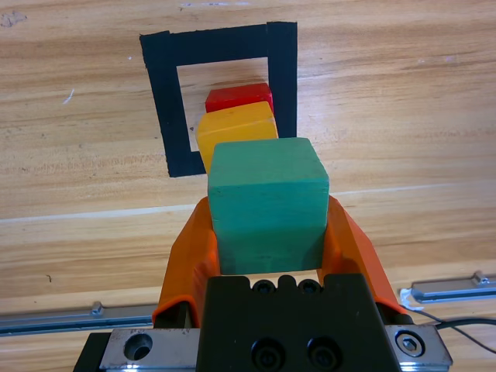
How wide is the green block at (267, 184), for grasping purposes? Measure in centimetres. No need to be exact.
approximately 4 cm
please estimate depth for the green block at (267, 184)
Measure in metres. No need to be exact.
approximately 0.10 m
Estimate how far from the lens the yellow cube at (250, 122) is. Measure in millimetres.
approximately 148 mm
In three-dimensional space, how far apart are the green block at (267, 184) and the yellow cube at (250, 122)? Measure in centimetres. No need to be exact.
approximately 6 cm
